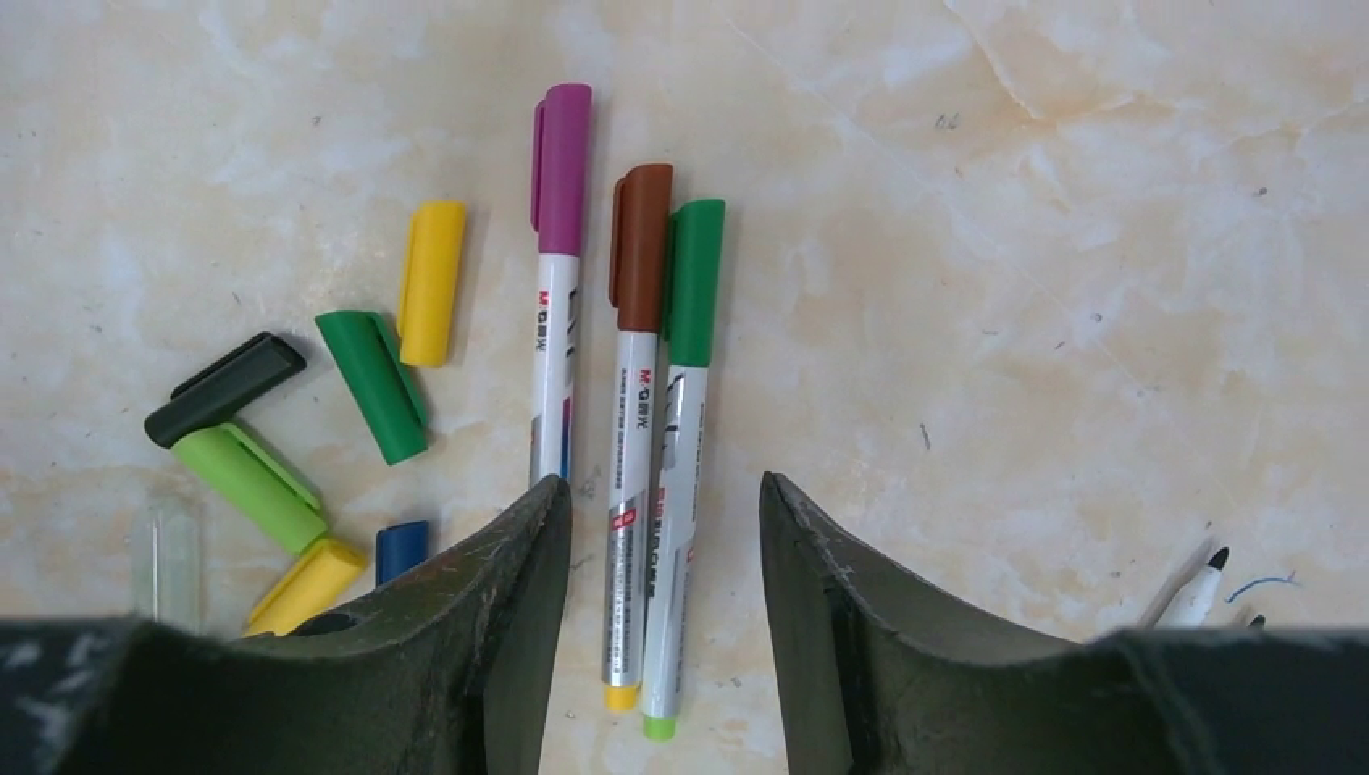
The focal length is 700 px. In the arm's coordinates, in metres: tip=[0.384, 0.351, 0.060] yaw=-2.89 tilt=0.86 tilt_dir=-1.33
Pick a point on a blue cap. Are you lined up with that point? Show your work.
Blue cap: pixel (401, 541)
Spot straight below the gripper: (667, 471)
Error right in the picture ≈ -0.069 m
Error up in the picture ≈ -0.018 m
Picture right, in the arm's axes = (cos(yaw), sin(yaw)) = (cos(-2.89), sin(-2.89)) = (-0.969, -0.249)
Picture up, in the arm's axes = (-sin(yaw), cos(yaw)) = (0.249, -0.969)
Move = error right · picture right + error up · picture up = -0.069 · (-0.969, -0.249) + (-0.018) · (0.249, -0.969) = (0.062, 0.035) m
Target = tip + move = (0.384, 0.351) + (0.062, 0.035) = (0.446, 0.386) m
Length of the move = √(0.062² + 0.035²) = 0.071 m
Lined up (within 0.02 m)? 0.071 ≥ 0.02, so no
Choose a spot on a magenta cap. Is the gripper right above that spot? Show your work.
Magenta cap: pixel (562, 112)
Spot straight below the gripper: (667, 471)
Error right in the picture ≈ -0.026 m
Error up in the picture ≈ 0.088 m
Picture right, in the arm's axes = (cos(yaw), sin(yaw)) = (cos(-2.89), sin(-2.89)) = (-0.969, -0.249)
Picture up, in the arm's axes = (-sin(yaw), cos(yaw)) = (0.249, -0.969)
Move = error right · picture right + error up · picture up = -0.026 · (-0.969, -0.249) + 0.088 · (0.249, -0.969) = (0.047, -0.079) m
Target = tip + move = (0.384, 0.351) + (0.047, -0.079) = (0.431, 0.272) m
Length of the move = √(0.047² + (-0.079)²) = 0.092 m
Lined up (within 0.02 m)? 0.092 ≥ 0.02, so no
